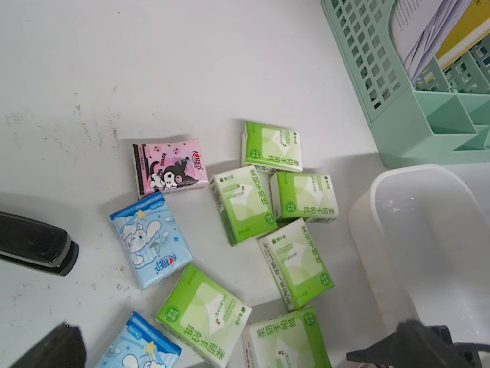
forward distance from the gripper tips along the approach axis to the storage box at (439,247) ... 0.274 m
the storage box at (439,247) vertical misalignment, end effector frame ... Down by 0.217 m
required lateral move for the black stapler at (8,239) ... Left
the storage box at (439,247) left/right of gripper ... Right
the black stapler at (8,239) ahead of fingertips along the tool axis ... 0.146 m
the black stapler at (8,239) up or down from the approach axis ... Down
